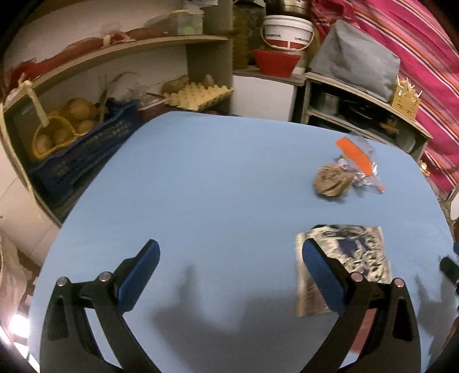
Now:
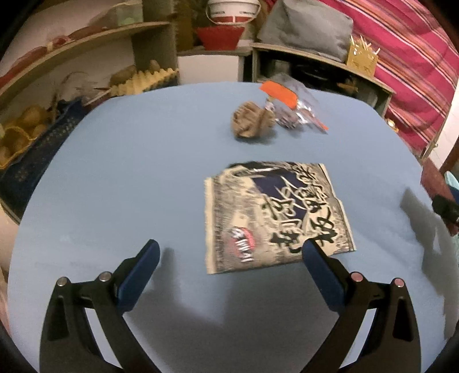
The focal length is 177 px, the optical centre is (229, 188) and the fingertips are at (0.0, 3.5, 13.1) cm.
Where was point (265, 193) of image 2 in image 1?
[345, 254]
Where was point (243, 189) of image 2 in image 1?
[330, 249]
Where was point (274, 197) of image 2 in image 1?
[351, 258]
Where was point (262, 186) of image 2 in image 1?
[343, 248]
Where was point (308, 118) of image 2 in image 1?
[371, 178]
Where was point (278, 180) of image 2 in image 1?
[354, 244]
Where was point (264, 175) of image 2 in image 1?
[345, 237]
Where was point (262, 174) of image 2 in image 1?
[343, 237]
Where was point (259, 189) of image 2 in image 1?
[341, 250]
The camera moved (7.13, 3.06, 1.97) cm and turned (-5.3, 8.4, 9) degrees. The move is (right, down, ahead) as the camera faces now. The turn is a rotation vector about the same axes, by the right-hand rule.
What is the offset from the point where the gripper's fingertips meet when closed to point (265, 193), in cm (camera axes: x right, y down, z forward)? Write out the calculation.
Same point in image 1: (345, 254)
Lens distortion: too large to triangulate
Estimated depth ~ 13.8 cm
Right of the camera = (x - centre x) * depth / focal length = (265 - 229) * 13.8 / 177 = 2.8 cm
Down from the camera = (y - centre y) * depth / focal length = (193 - 188) * 13.8 / 177 = 0.4 cm
From the fingertips = (right, down, depth) - fingertips = (2.8, 0.4, 13.8) - (0.0, 3.5, 13.1) = (2.8, -3.1, 0.7) cm
Between the fingers? no
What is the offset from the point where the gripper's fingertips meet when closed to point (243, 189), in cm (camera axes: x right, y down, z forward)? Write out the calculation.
Same point in image 1: (330, 249)
Lens distortion: too large to triangulate
Estimated depth ~ 14.2 cm
Right of the camera = (x - centre x) * depth / focal length = (243 - 229) * 14.2 / 177 = 1.1 cm
Down from the camera = (y - centre y) * depth / focal length = (189 - 188) * 14.2 / 177 = 0.1 cm
From the fingertips = (right, down, depth) - fingertips = (1.1, 0.1, 14.2) - (0.0, 3.5, 13.1) = (1.1, -3.4, 1.1) cm
Between the fingers? no
